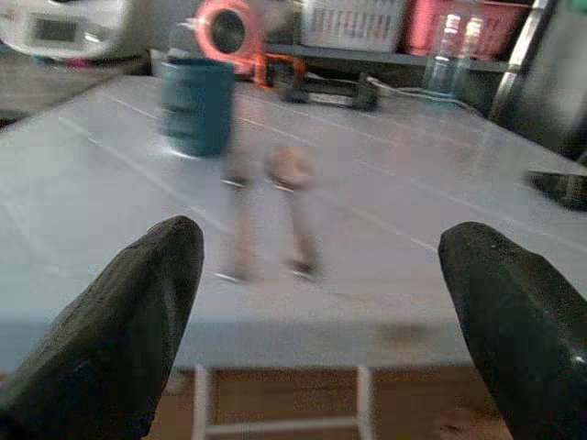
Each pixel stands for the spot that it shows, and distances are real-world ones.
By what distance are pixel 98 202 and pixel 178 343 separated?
231 millimetres

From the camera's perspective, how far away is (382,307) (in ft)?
0.669

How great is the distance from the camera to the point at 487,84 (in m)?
0.920

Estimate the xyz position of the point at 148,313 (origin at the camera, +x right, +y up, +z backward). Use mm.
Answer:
(-27, -18, -69)

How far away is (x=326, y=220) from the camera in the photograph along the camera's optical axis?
28.5cm

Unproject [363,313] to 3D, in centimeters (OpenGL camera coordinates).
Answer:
(3.8, -5.3, -19.8)

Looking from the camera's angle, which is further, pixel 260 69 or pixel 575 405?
pixel 260 69

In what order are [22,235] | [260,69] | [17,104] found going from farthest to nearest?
[260,69] > [17,104] > [22,235]

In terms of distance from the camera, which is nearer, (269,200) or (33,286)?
(33,286)

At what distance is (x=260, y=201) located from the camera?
11.89 inches

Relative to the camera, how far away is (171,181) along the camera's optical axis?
1.061ft

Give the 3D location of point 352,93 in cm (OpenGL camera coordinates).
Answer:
(10.9, 22.2, -67.5)

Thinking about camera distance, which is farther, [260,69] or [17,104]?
[260,69]

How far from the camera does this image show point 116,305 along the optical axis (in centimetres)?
6.2

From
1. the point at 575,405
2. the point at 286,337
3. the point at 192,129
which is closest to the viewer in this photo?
the point at 575,405

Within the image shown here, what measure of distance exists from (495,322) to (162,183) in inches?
11.47

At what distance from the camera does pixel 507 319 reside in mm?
71

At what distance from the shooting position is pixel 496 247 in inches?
3.16

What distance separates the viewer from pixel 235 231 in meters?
0.258

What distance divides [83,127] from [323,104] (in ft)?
1.302

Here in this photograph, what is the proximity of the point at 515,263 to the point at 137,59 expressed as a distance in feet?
3.583

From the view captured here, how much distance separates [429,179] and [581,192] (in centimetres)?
15.0

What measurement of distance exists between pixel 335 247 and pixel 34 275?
17.7cm
